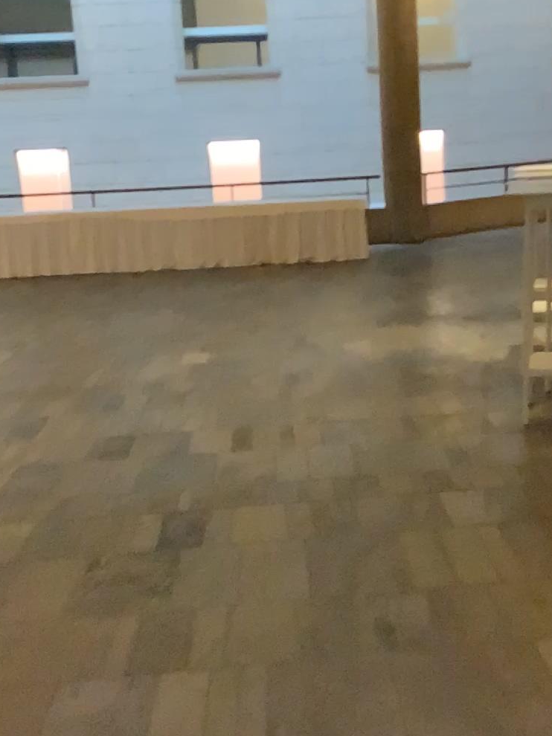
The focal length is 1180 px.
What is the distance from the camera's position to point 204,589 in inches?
158

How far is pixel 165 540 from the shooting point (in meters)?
4.52

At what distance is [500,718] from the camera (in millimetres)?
3013

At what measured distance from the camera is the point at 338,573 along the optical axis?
4088 mm

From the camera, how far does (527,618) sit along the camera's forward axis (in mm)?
3595

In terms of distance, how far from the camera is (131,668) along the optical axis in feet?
11.4
